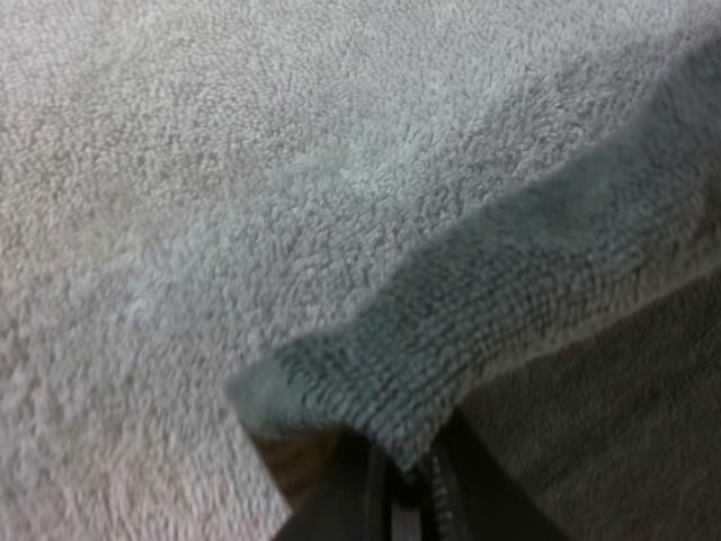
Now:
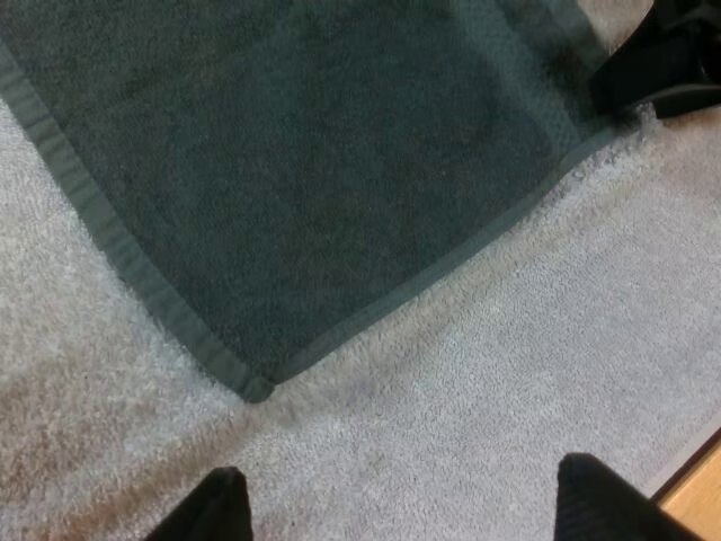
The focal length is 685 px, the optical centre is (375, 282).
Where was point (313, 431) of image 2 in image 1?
out of view
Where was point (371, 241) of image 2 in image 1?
out of view
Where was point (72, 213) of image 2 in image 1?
out of view
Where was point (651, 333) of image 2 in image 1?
out of view
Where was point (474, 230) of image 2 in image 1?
out of view
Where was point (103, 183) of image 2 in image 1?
out of view
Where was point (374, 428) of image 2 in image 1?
out of view
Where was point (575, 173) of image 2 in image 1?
out of view
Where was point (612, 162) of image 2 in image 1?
out of view
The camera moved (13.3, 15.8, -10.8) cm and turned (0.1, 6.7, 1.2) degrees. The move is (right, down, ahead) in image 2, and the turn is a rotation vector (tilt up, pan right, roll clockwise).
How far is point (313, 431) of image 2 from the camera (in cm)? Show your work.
Match in image 1: out of view, so can't triangulate
Estimated depth ≈ 28.5 cm
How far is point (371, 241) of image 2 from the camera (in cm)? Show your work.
Match in image 1: out of view, so can't triangulate
Estimated depth ≈ 30.8 cm
